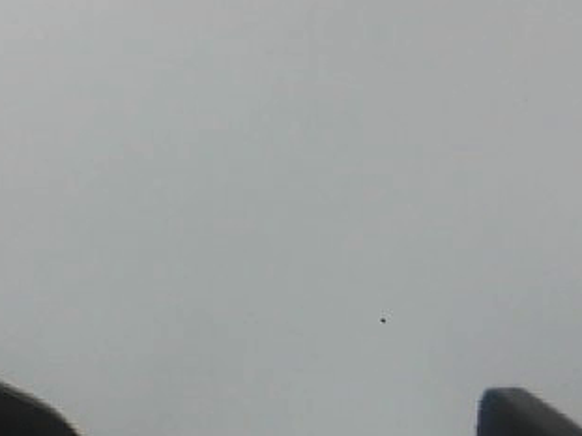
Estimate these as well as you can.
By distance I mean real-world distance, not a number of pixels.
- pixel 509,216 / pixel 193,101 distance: 5.2 inches.
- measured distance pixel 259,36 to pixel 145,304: 5.1 inches.
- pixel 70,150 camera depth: 14.7 inches.
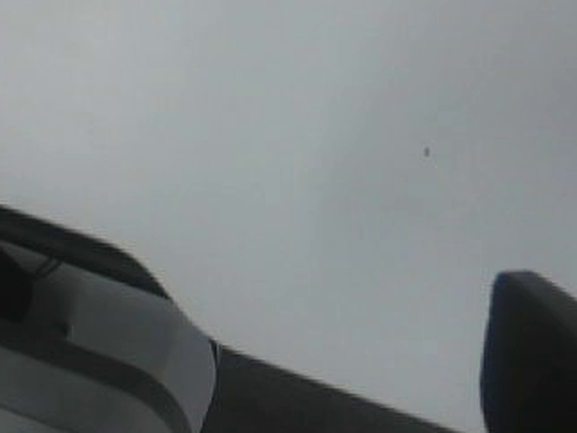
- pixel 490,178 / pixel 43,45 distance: 7.1 inches.
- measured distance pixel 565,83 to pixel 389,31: 2.6 inches.
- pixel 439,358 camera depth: 14.2 inches.
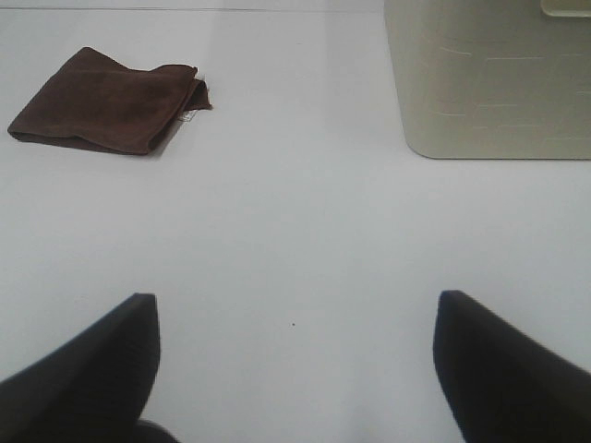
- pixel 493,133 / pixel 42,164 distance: 18.3 inches.
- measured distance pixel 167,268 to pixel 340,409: 7.4 inches.
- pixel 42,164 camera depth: 19.6 inches.
